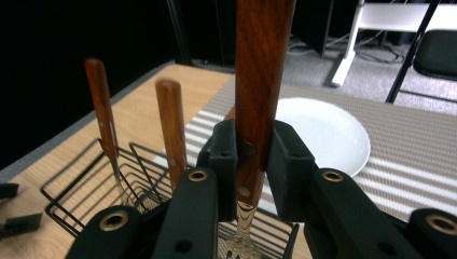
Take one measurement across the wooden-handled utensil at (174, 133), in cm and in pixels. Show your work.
True size ≈ 1.4 cm
Edge pixels: (163, 135), (183, 132)
Size in the image = sqrt((183 - 163)^2 + (135 - 132)^2) = 20 px
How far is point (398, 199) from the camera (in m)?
0.30
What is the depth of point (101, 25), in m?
1.19
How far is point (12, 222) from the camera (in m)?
0.30
